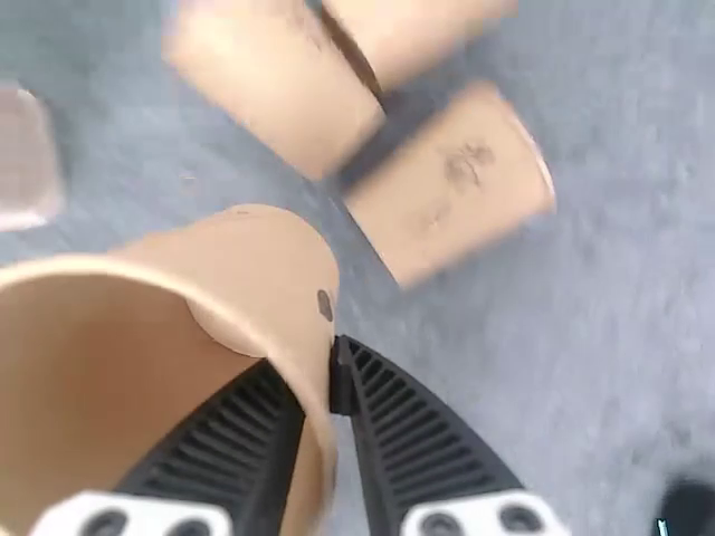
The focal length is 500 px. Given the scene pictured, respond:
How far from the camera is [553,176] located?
308 millimetres

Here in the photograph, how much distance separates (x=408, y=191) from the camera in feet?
0.81

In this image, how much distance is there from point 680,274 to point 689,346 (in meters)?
0.05

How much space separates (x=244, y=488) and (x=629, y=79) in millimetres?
330

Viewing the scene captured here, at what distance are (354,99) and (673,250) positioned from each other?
8.74 inches

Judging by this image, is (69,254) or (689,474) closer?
(69,254)

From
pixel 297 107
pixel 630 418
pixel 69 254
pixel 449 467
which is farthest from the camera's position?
pixel 630 418

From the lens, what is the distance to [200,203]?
0.29 meters

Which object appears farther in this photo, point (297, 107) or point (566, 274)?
point (566, 274)

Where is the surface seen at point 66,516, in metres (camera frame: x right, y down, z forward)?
(-0.042, 0.035, 0.070)

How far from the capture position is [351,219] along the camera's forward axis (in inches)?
11.67

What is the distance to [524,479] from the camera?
1.013 feet

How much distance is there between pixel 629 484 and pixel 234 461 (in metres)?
0.31

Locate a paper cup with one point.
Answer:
[146,370]

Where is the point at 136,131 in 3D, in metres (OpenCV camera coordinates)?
(-0.131, -0.078, 0.286)

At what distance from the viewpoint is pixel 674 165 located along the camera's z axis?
1.036ft

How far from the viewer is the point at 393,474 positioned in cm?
8.6

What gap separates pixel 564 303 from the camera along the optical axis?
1.018 ft
